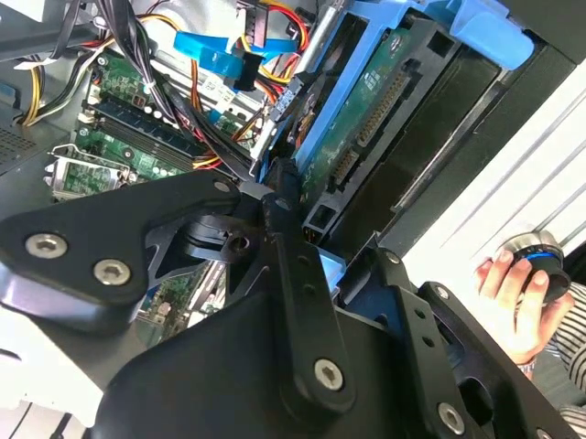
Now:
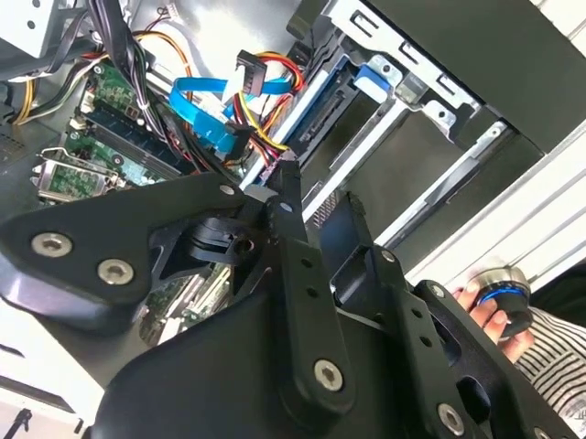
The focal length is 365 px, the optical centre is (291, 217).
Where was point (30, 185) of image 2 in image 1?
[44, 185]
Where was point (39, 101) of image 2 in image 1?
[46, 101]
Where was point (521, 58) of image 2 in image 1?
out of view
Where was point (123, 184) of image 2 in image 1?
[135, 178]
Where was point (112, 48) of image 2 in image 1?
[114, 19]
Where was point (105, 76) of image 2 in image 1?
[110, 67]
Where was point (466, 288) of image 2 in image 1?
[496, 257]
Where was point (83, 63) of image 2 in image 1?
[87, 55]
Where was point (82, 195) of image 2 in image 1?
[96, 193]
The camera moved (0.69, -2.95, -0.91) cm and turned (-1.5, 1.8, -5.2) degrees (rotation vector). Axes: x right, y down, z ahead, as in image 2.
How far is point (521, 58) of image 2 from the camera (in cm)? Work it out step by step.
Match in image 1: out of view, so can't triangulate
Depth by eye ≈ 14.6 cm
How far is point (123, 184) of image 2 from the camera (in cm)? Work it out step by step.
Match in image 1: (135, 178)
Lens distortion: small
Without the rotation = (135, 178) rotated by (1.5, -1.8, 5.2) degrees = (125, 153)
Shift in y = 153 - 184 = -31 px
Pixels from centre = 153 - 217 = -64 px
Depth = (focal length × move down - pixels from centre × move ahead) / shift = (365 × (-2.95) - (-64) × (-0.91)) / (-31) = (-1076.75 - 58.24) / (-31) = -1134.99 / (-31) = 36.6 cm
